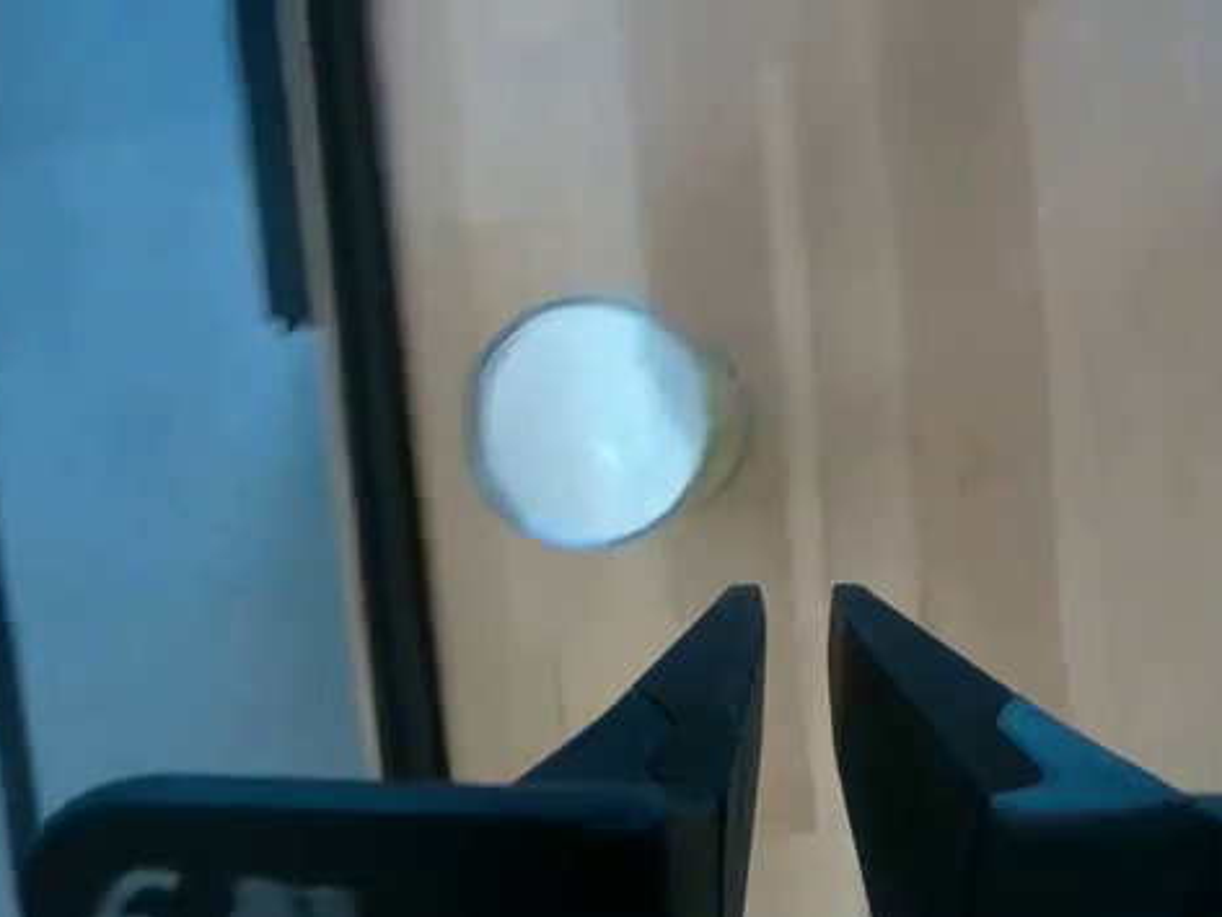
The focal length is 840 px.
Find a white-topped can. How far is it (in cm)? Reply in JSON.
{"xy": [607, 426], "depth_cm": 22.2}
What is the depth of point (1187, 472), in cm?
28.8
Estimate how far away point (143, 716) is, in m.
1.32
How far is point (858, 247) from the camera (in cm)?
30.1
